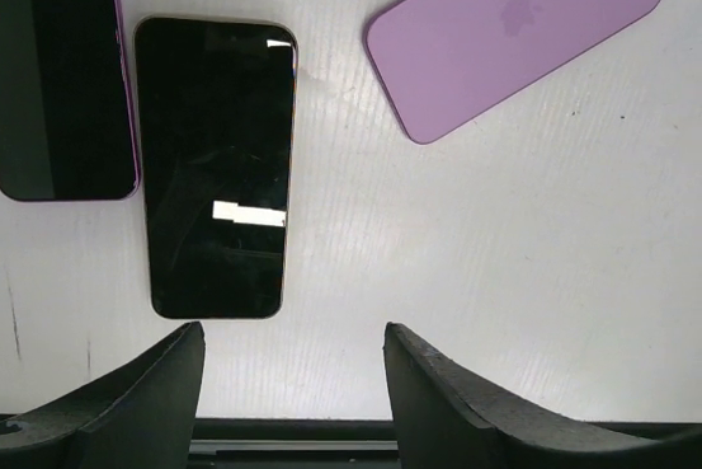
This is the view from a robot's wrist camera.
find the forward offset of the dark phone @ 37,26 from the fingertips along the approach axis
I need it in m. Leave out the unit.
=> 0.14
left or right for the dark phone @ 37,26
=> left
